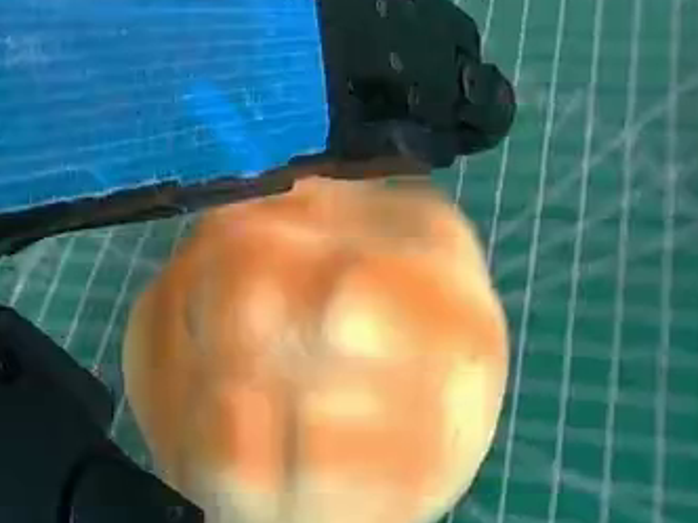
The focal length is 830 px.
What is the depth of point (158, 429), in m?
0.145
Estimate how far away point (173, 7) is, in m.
0.070
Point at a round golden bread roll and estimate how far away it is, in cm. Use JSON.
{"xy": [312, 370], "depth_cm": 13.3}
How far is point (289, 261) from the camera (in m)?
0.138
